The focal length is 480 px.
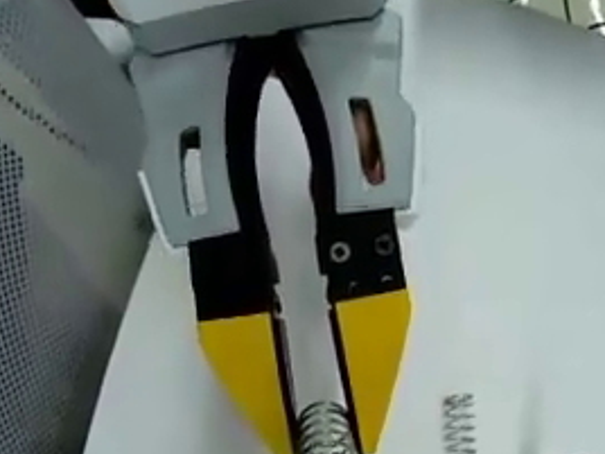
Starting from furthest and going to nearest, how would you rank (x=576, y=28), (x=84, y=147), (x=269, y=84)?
1. (x=576, y=28)
2. (x=269, y=84)
3. (x=84, y=147)

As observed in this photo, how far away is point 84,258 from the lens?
0.276m

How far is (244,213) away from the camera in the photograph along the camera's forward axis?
0.433 feet

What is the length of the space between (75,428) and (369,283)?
23.6 centimetres

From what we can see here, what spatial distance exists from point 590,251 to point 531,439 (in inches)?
5.32

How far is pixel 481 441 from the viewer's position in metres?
0.217

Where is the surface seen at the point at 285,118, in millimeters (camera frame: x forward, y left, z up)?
(328, 12, 76)

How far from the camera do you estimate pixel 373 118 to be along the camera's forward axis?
0.126 metres

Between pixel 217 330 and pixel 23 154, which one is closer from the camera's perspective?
pixel 217 330

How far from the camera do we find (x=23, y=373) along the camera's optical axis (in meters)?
0.223

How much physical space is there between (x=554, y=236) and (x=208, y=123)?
0.249 metres

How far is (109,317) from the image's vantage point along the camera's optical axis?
29.7 cm

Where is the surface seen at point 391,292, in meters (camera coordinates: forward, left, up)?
(0.125, -0.024, -0.017)

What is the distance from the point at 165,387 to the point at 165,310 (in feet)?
0.141

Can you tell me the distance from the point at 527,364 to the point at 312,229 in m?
0.147

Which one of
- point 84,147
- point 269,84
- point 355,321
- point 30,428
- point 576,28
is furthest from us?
point 576,28

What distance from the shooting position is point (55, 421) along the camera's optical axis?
0.241 metres

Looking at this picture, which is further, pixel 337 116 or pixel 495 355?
pixel 495 355

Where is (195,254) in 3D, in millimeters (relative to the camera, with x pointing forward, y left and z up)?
(130, 29, -7)

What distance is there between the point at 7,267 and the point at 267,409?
0.175 m

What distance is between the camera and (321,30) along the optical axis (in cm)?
12.4

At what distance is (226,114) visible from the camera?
127mm
